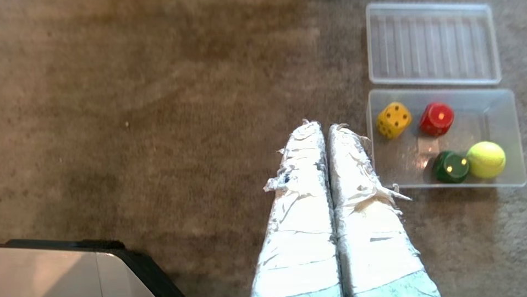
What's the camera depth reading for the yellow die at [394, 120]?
660 millimeters

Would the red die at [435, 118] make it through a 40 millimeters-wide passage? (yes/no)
no

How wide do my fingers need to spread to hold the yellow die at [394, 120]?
68 millimeters

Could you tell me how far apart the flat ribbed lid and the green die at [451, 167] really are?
286 millimeters

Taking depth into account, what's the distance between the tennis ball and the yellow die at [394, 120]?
180 millimeters

